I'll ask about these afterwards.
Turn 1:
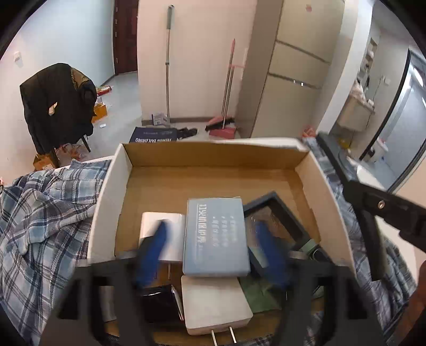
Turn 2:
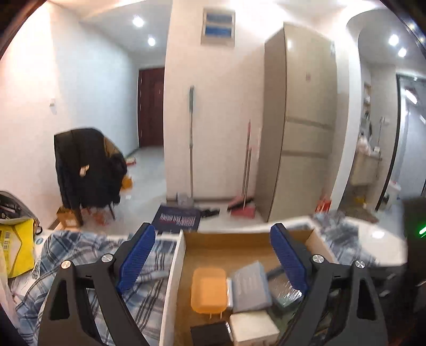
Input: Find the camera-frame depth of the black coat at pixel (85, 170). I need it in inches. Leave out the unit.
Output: 37.9
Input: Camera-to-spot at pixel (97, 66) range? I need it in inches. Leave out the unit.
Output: 61.9
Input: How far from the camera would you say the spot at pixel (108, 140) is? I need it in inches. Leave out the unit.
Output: 43.0
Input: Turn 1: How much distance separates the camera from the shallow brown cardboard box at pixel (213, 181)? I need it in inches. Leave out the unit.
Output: 7.6
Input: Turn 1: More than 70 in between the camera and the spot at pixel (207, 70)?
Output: No
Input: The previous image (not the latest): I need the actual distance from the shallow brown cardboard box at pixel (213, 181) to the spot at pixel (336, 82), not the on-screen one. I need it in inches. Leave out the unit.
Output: 64.1
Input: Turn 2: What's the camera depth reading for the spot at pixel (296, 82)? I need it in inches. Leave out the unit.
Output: 35.9
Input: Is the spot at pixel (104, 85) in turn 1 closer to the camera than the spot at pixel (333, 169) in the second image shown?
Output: No
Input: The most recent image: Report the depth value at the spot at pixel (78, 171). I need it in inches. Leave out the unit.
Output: 37.5
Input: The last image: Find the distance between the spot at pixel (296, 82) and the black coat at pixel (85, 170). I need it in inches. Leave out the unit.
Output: 66.4
